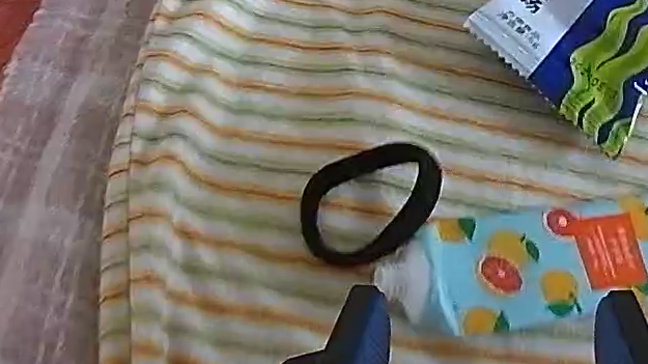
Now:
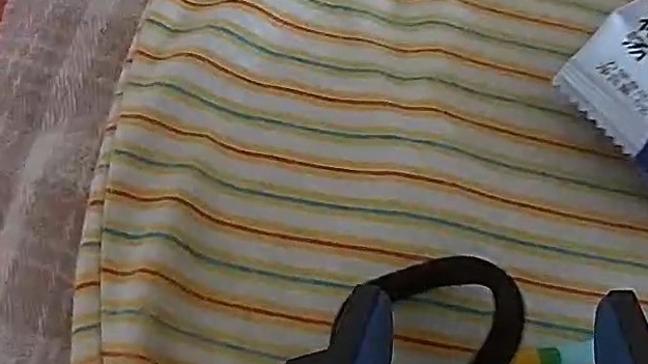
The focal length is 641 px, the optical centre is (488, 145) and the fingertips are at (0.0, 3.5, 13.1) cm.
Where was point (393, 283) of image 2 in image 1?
[347, 167]
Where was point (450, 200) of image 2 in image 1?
[390, 112]
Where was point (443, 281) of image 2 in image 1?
[383, 163]
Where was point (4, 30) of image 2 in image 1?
[46, 6]
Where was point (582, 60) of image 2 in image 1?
[487, 10]
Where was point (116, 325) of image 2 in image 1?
[142, 198]
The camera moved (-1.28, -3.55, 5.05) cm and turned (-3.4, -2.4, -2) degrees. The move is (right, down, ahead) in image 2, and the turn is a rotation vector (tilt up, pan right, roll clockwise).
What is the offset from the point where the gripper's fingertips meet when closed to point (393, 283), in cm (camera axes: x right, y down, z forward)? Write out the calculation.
Match in image 1: (347, 167)
Lens distortion: small
Corrected for the turn = (347, 167) rotated by (3.4, 2.4, 2) degrees = (375, 125)
Shift in y = 125 - 283 = -158 px
Pixels from centre = 125 - 145 = -20 px
Depth = (focal length * move down - pixels from centre * move ahead) / shift = (641 * (-3.55) - (-20) * 5.05) / (-158) = (-2275.55 - (-101)) / (-158) = -2174.55 / (-158) = 13.8 cm
Right of the camera = (x - centre x) * depth / focal length = (393 - 488) * 13.8 / 641 = -2.0 cm
Down from the camera = (y - centre y) * depth / focal length = (283 - 145) * 13.8 / 641 = 3.0 cm
Offset = (right, down, depth) - fingertips = (-2.0, 3.0, 13.8) - (0.0, 3.5, 13.1) = (-2.0, -0.5, 0.7) cm
Between the fingers? maybe
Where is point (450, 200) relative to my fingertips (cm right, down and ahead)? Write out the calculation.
Match in image 1: (390, 112)
Lens distortion: small
Corrected for the turn = (390, 112) rotated by (3.4, 2.4, 2) degrees = (419, 71)
Shift in y = 71 - 200 = -129 px
Pixels from centre = 71 - 145 = -74 px
Depth = (focal length * move down - pixels from centre * move ahead) / shift = (641 * (-3.55) - (-74) * 5.05) / (-129) = (-2275.55 - (-373.7)) / (-129) = -1901.85 / (-129) = 14.7 cm
Right of the camera = (x - centre x) * depth / focal length = (450 - 488) * 14.7 / 641 = -0.9 cm
Down from the camera = (y - centre y) * depth / focal length = (200 - 145) * 14.7 / 641 = 1.3 cm
Offset = (right, down, depth) - fingertips = (-0.9, 1.3, 14.7) - (0.0, 3.5, 13.1) = (-0.9, -2.2, 1.6) cm
Between the fingers? no
